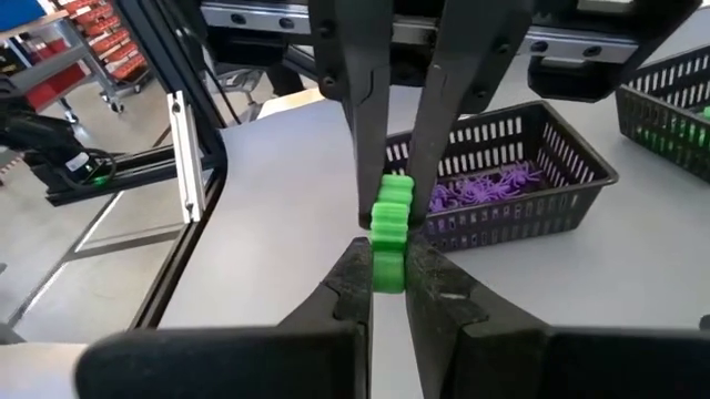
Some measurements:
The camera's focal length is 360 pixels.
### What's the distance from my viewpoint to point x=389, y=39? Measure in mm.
Approximately 118 millimeters.

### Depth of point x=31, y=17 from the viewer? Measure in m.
Approximately 2.802 meters.

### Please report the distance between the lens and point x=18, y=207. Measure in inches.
Approximately 99.1 inches.

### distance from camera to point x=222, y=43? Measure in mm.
Approximately 146 millimeters.

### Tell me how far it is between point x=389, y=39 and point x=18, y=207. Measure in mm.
Approximately 3381 millimeters.

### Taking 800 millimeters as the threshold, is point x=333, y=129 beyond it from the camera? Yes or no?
No.

